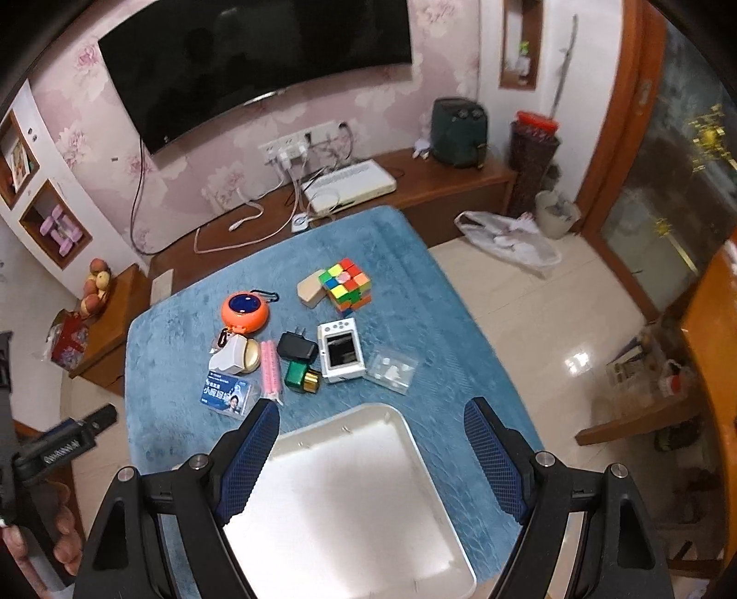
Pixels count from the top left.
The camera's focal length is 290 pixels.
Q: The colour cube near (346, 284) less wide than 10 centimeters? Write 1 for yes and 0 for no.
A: 1
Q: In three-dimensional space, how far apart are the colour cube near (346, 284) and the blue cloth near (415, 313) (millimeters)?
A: 111 millimeters
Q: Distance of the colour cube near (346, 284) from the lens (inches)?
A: 15.5 inches
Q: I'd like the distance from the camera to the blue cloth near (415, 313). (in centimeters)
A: 42.1 centimeters
